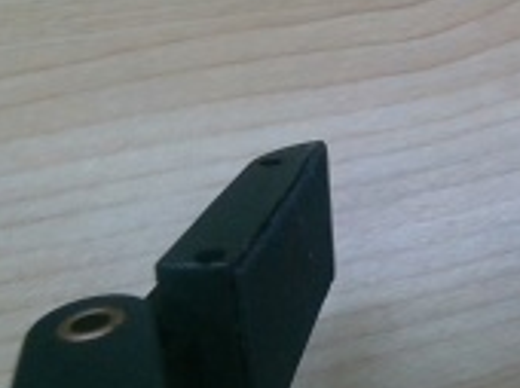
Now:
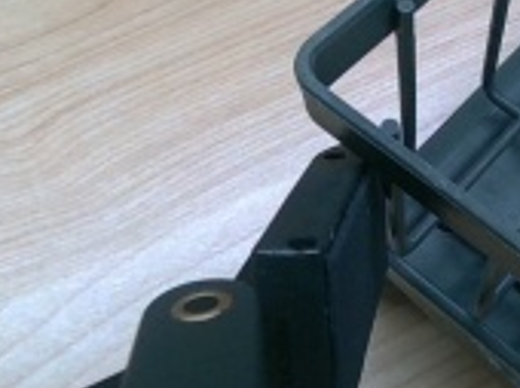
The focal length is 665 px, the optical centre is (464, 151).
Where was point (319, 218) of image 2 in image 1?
on the gripper
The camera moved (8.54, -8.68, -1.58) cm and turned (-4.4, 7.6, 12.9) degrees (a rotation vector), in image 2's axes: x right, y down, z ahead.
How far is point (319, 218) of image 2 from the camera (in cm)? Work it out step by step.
Match in image 1: it moves with the camera, so can't triangulate
Depth by eye ≈ 8.0 cm
